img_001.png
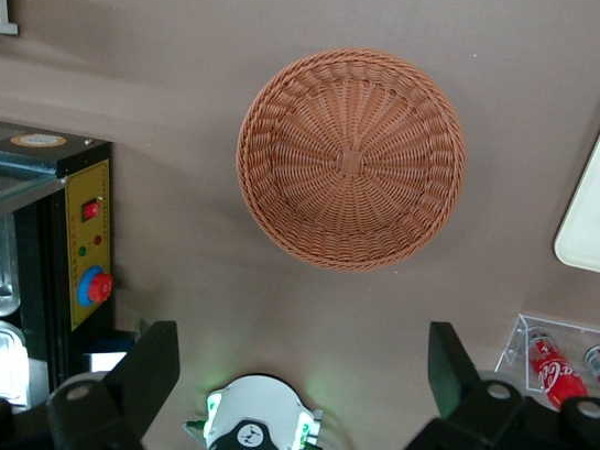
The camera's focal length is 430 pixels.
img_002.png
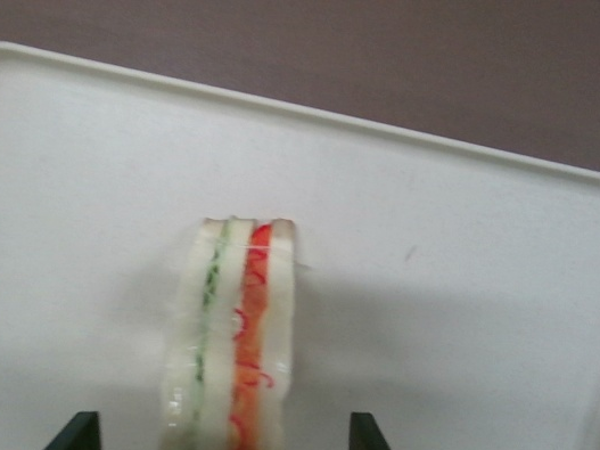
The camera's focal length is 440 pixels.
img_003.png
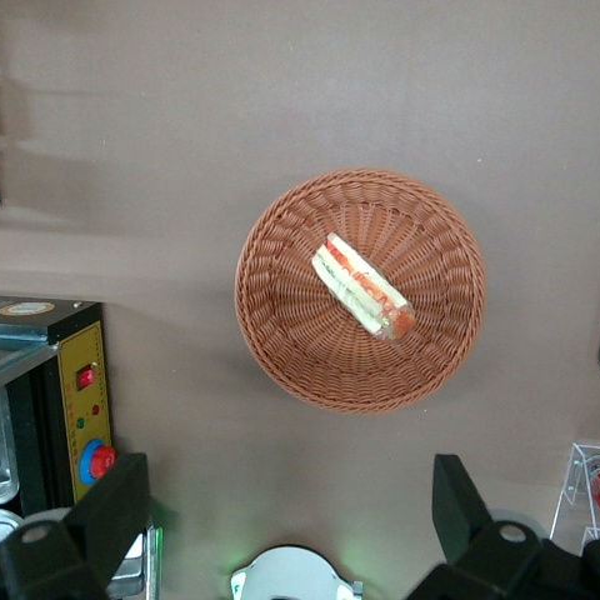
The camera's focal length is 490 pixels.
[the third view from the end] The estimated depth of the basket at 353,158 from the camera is fifty-nine centimetres.
